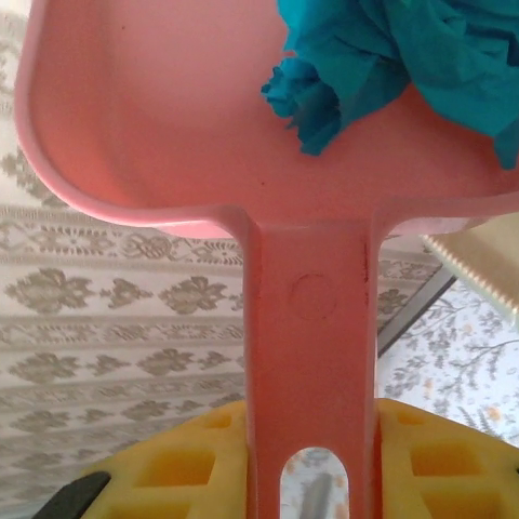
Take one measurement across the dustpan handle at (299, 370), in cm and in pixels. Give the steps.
True span ≈ 2.3 cm
Opposite edges: (247, 370), (374, 370)
Apparent span = 374 − 247 = 127 px
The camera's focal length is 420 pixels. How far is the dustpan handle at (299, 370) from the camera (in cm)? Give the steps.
Depth = focal length × true span ÷ apparent span = 420 × 2.3 ÷ 127 = 7.6 cm
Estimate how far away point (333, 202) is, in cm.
11.4
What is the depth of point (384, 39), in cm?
10.5
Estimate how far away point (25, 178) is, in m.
0.303
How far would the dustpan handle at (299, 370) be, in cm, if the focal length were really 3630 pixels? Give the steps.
Depth = focal length × true span ÷ apparent span = 3630 × 2.3 ÷ 127 = 65.7 cm
